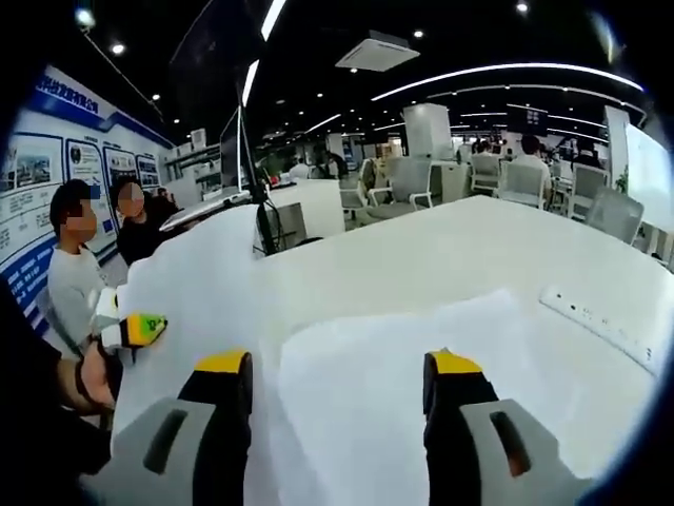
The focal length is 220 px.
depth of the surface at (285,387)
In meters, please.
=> Close to 0.186 m.
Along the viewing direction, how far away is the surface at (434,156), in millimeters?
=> Looks like 5277 mm.
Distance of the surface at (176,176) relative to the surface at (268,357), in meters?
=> ~5.554 m
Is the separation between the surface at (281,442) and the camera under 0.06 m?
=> no
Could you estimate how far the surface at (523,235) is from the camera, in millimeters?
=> Approximately 391 mm.
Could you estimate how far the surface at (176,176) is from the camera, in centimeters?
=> The depth is 391.7 cm.
